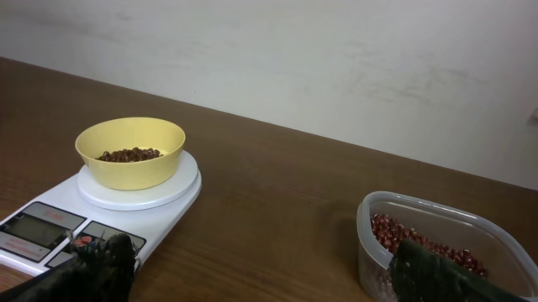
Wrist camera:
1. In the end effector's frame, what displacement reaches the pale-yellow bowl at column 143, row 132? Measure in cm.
17.3 cm left, then 6.3 cm down, then 28.0 cm forward.
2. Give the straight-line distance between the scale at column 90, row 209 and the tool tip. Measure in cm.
Around 28.3 cm.
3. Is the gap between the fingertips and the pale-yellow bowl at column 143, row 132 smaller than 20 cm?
No.
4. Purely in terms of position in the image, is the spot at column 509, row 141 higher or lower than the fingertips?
Higher.
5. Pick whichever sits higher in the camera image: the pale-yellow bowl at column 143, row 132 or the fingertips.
The pale-yellow bowl at column 143, row 132.
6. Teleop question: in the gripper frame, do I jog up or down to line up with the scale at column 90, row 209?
Down.
